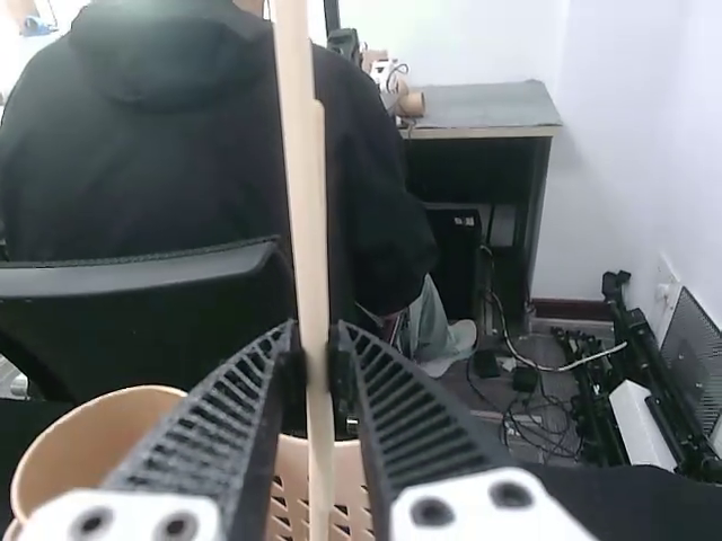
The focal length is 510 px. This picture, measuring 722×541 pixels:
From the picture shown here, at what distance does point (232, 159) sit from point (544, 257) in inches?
34.12

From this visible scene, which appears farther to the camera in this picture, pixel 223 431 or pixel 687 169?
pixel 687 169

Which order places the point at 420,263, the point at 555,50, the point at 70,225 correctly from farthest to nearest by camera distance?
the point at 555,50
the point at 420,263
the point at 70,225

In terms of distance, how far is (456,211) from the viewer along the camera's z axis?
1139 mm

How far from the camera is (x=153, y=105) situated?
0.443 meters

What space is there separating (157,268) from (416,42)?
3.071 ft

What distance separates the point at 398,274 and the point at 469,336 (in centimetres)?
56.8

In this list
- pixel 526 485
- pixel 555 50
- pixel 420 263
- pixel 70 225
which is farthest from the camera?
pixel 555 50

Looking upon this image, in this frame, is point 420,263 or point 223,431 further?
point 420,263

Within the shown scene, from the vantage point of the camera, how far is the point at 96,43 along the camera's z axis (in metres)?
0.446

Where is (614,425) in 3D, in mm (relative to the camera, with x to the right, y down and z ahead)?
(433, 270, 857)

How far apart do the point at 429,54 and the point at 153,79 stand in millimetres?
836

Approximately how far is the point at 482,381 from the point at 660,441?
12.93 inches

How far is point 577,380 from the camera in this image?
3.230 ft

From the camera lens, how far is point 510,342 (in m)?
1.092

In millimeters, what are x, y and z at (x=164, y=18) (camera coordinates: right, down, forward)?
(-165, -213, 445)

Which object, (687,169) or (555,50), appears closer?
(687,169)

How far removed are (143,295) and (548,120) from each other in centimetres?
85.2

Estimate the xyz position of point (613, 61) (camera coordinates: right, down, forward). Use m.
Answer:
(0.489, -0.383, 0.971)

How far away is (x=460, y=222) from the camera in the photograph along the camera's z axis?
3.683 feet

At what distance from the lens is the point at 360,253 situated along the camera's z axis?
538 mm

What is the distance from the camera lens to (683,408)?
0.782 m

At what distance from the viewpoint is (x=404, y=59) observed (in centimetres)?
114.7
